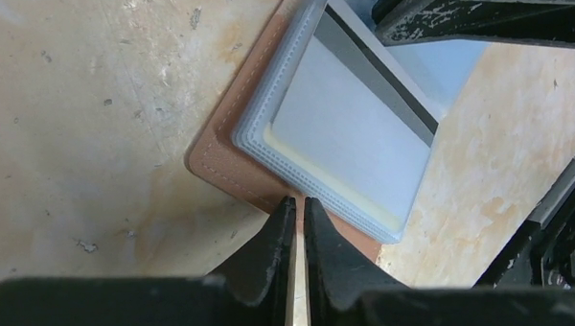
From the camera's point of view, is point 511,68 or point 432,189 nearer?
point 432,189

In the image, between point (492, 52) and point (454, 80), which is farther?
point (492, 52)

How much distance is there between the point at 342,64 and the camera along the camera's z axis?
0.15m

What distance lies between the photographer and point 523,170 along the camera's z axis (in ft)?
0.93

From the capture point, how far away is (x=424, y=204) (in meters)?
0.21

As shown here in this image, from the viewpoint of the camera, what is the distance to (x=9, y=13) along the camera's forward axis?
9.4 cm

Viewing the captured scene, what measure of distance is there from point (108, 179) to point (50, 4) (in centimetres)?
4.6

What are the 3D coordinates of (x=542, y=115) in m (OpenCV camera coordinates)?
(0.181, -0.034, 0.286)

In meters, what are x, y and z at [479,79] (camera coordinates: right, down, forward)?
(0.106, -0.046, 0.224)

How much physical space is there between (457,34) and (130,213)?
4.84 inches

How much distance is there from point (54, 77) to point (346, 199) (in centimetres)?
10.7

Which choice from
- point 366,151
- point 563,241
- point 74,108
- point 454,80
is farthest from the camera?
point 563,241

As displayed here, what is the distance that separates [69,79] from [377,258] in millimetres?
152

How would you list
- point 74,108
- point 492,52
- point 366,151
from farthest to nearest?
point 492,52
point 366,151
point 74,108

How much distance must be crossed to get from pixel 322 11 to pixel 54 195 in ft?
0.33

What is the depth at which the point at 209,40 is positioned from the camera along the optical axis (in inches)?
4.92

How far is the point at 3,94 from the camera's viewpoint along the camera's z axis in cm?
9.7

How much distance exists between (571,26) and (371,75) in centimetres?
6.7

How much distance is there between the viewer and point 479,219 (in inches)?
10.14

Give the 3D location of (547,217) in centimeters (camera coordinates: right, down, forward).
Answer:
(21.2, 4.4, 33.0)

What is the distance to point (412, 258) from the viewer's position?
0.719 feet

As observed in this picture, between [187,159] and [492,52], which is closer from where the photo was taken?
[187,159]

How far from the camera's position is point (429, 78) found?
7.32 inches
